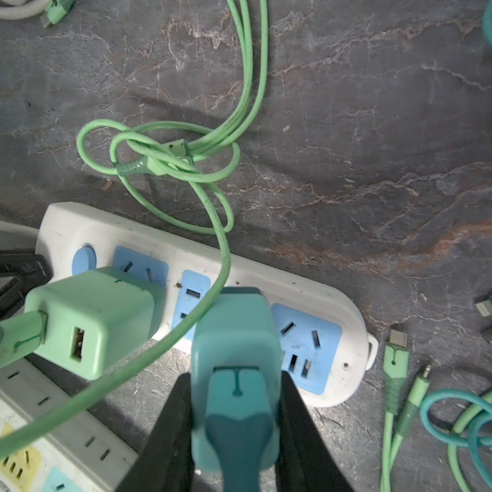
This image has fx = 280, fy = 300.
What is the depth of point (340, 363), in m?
0.125
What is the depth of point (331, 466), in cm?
6.1
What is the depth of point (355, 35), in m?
0.143
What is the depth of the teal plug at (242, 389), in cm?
7.9
